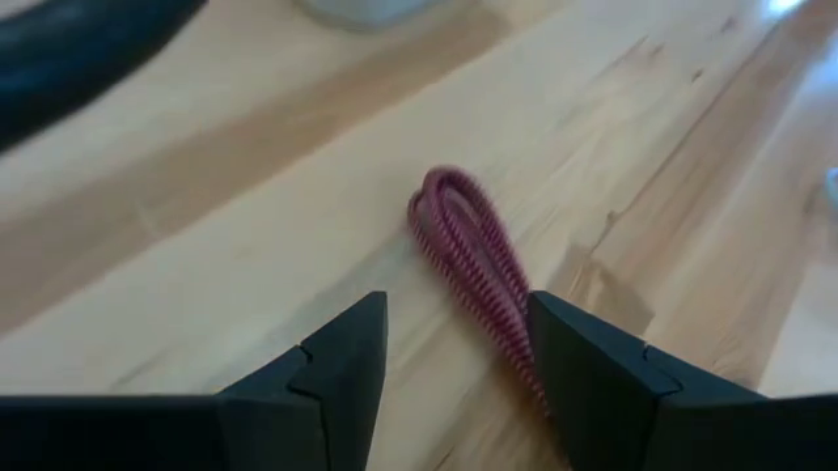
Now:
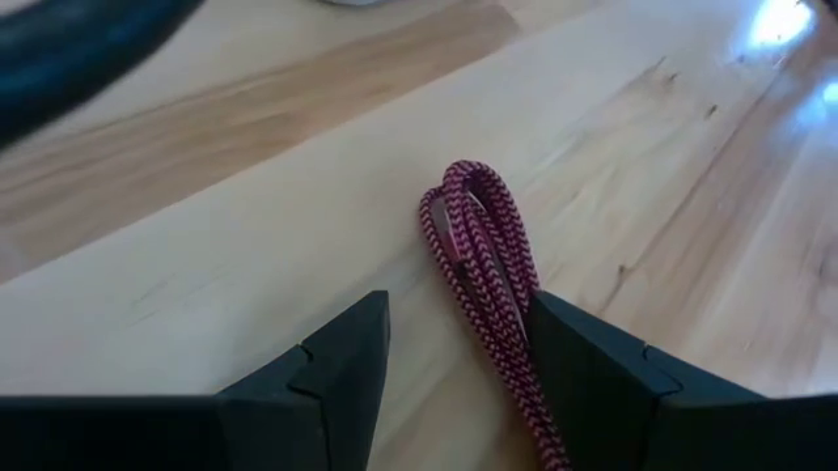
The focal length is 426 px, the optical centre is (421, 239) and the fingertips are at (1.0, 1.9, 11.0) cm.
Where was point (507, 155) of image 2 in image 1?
[501, 135]
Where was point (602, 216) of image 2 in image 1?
[592, 174]
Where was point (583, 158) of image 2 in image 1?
[572, 129]
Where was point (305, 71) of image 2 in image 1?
[325, 87]
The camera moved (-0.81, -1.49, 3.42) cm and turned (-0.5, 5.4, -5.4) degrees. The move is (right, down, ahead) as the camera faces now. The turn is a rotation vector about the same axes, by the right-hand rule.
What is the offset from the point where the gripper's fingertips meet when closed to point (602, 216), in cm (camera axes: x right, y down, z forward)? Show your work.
In image 1: (592, 174)
Lens distortion: small
With the camera's turn undone = (592, 174) rotated by (0.5, -5.4, 5.4) degrees = (552, 186)
Disparity in x = 552 − 602 = -50 px
Pixels from centre = 552 − 421 = 131 px
Depth = (focal length × move right − pixels from centre × move ahead) ÷ disparity = (426 × (-0.81) − 131 × 3.42) ÷ (-50) = (-345.06 − 448.02) ÷ (-50) = -793.08 ÷ (-50) = 15.9 cm
Right of the camera = (x − centre x) × depth ÷ focal length = (602 − 421) × 15.9 ÷ 426 = 6.8 cm
Down from the camera = (y − centre y) × depth ÷ focal length = (216 − 239) × 15.9 ÷ 426 = -0.9 cm
Offset = (right, down, depth) − fingertips = (6.8, -0.9, 15.9) − (1.0, 1.9, 11.0) = (5.8, -2.8, 4.9) cm
Between the fingers? no
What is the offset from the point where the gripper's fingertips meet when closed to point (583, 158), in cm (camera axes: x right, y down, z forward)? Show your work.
In image 1: (572, 129)
Lens distortion: small
With the camera's turn undone = (572, 129) rotated by (0.5, -5.4, 5.4) degrees = (538, 141)
Disparity in x = 538 − 583 = -45 px
Pixels from centre = 538 − 421 = 117 px
Depth = (focal length × move right − pixels from centre × move ahead) ÷ disparity = (426 × (-0.81) − 117 × 3.42) ÷ (-45) = (-345.06 − 400.14) ÷ (-45) = -745.2 ÷ (-45) = 16.6 cm
Right of the camera = (x − centre x) × depth ÷ focal length = (583 − 421) × 16.6 ÷ 426 = 6.3 cm
Down from the camera = (y − centre y) × depth ÷ focal length = (158 − 239) × 16.6 ÷ 426 = -3.2 cm
Offset = (right, down, depth) − fingertips = (6.3, -3.2, 16.6) − (1.0, 1.9, 11.0) = (5.3, -5.1, 5.6) cm
Between the fingers? no
